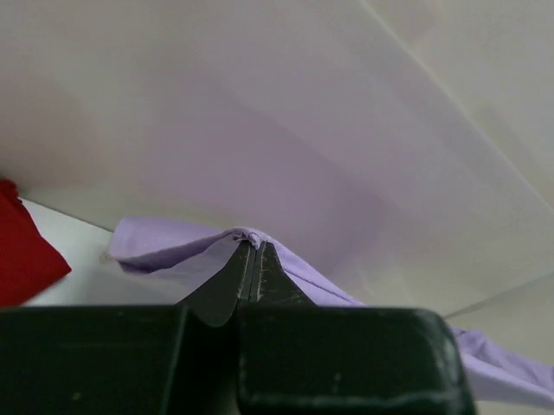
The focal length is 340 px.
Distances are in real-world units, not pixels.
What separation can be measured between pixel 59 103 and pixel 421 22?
439mm

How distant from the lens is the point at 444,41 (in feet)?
1.217

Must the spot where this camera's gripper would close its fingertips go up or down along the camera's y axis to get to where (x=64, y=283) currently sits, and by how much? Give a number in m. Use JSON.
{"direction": "down", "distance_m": 0.099}

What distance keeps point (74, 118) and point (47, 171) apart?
12.7cm

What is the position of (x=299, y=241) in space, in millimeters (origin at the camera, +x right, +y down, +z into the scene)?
(55, 60, 660)

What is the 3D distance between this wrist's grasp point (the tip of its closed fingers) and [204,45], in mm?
305

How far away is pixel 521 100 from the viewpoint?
1.406 ft

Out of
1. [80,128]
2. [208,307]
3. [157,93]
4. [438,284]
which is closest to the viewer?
[208,307]

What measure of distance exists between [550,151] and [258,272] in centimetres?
58.4

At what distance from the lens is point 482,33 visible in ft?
1.199

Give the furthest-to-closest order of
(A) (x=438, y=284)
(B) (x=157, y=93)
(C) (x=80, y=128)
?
(A) (x=438, y=284) → (C) (x=80, y=128) → (B) (x=157, y=93)

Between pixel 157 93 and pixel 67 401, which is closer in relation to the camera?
pixel 67 401

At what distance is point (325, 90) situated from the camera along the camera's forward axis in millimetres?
414

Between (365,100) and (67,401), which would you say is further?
(365,100)

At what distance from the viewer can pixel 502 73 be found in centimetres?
40.1

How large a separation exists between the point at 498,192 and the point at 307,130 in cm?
35.4

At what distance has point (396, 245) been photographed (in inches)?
26.53

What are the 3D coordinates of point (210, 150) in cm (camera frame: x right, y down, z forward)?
(-8.5, -8.6, 48.8)

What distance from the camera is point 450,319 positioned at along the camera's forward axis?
0.957m

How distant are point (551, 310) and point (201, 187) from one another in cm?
85.7

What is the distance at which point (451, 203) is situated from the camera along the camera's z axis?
0.581 meters

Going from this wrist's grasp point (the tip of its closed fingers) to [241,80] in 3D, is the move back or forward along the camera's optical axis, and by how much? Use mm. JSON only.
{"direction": "forward", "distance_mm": 255}

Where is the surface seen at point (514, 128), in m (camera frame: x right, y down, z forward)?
(0.337, -0.114, 0.463)

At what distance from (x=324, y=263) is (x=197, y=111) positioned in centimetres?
42.6

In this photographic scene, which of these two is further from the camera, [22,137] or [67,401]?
[22,137]

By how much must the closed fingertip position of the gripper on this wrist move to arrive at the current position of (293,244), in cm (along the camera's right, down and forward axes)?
(5.1, 4.9, 51.6)

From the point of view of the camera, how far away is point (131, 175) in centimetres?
52.4
